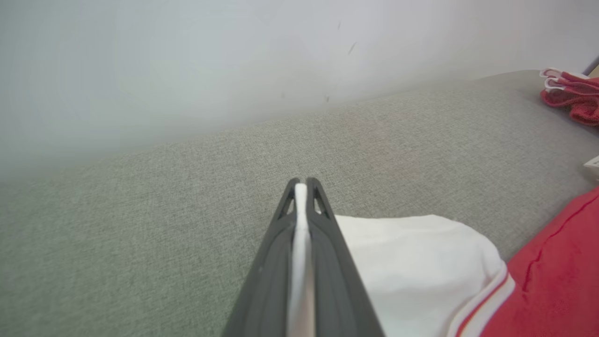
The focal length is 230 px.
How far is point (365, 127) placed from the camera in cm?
21.5

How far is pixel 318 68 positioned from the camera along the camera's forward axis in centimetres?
34.4

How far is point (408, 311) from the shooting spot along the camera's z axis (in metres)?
0.12

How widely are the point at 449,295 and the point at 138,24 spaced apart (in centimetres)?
33.6

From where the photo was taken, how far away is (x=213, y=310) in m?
0.10

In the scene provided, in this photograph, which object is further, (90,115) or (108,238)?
(90,115)

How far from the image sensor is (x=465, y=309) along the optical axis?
0.12 m

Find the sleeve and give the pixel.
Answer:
[416, 261]

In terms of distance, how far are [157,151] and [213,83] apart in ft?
0.50

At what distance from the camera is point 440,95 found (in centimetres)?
27.9

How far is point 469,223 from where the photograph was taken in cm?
14.3

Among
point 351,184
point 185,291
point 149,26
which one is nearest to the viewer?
point 185,291

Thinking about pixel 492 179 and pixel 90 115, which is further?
pixel 90 115

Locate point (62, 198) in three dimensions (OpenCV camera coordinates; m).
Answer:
(-0.144, 0.022, 0.133)

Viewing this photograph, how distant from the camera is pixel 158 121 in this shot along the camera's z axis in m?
0.29

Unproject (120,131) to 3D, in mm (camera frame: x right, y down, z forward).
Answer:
(-221, -39, 281)

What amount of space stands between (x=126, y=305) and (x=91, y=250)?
39 millimetres

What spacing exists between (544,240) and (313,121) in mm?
185
